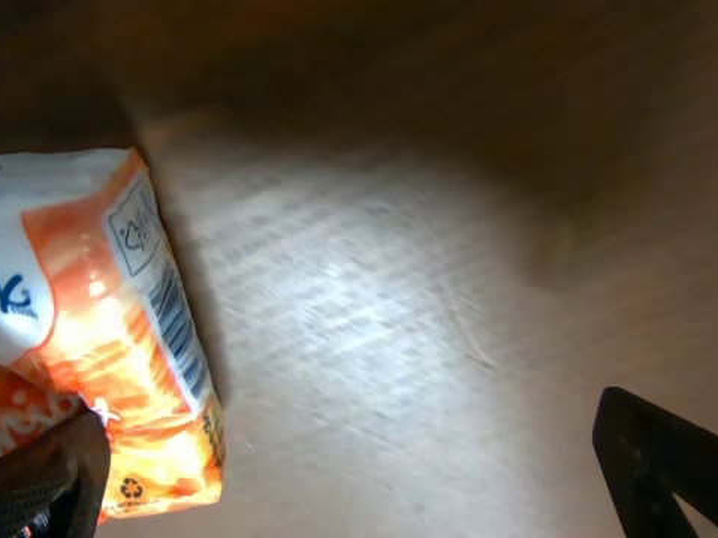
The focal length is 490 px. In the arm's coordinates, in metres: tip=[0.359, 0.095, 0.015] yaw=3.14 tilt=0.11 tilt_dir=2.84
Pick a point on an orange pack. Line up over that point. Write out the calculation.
Orange pack: pixel (27, 316)
Where the gripper would land: (325, 361)
Gap right in the image ≈ -0.048 m
Gap up in the image ≈ 0.033 m
Image right, in the arm's axes = (cos(yaw), sin(yaw)) = (cos(3.14), sin(3.14)) = (-1.000, 0.002)
Image up, in the arm's axes = (-sin(yaw), cos(yaw)) = (-0.002, -1.000)
Move = gap right × image right + gap up × image up = -0.048 × (-1.000, 0.002) + 0.033 × (-0.002, -1.000) = (0.048, -0.033) m
Goal = tip + move = (0.359, 0.095) + (0.048, -0.033) = (0.407, 0.062) m
Distance to move = √(0.048² + (-0.033)²) = 0.058 m
Already lined up (within 0.02 m)? 0.058 ≥ 0.02, so no
